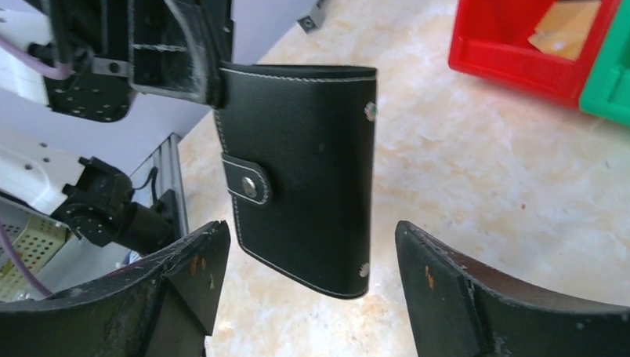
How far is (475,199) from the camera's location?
0.844 ft

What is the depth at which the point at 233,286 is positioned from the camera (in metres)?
0.371

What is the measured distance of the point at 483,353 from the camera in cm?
7.1

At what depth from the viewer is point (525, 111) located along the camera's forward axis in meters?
0.270

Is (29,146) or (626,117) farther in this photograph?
(29,146)

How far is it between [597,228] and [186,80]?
249 millimetres

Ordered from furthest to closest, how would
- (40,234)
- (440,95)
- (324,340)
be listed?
(40,234)
(440,95)
(324,340)

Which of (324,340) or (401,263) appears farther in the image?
(324,340)

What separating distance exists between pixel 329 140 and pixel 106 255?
2.091 ft

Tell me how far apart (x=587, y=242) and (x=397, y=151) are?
0.552ft

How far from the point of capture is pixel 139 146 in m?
0.741

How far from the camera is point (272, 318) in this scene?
31.5 cm

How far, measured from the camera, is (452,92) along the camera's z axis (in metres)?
0.327

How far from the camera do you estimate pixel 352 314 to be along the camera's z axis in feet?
0.882

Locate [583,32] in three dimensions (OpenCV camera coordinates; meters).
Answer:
(0.218, -0.118, 0.270)

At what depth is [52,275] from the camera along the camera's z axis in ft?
2.371

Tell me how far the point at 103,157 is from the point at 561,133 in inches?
31.30

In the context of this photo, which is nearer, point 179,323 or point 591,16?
point 179,323

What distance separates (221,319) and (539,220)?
30.6 centimetres

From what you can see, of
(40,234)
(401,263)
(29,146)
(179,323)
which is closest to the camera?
(179,323)

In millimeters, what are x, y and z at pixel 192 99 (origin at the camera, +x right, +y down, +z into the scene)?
(-56, -36, 156)

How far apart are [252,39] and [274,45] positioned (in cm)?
5.6

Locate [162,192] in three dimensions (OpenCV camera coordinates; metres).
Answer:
(-0.277, 0.026, 0.617)
